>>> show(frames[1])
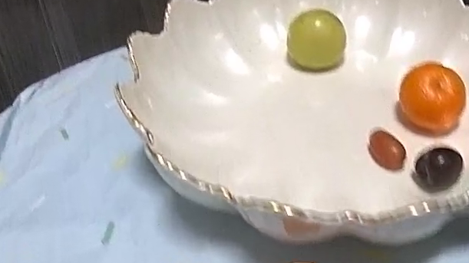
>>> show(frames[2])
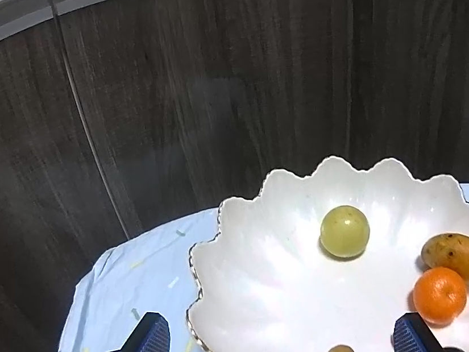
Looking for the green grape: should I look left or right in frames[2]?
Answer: Right
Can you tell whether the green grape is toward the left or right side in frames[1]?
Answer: Right
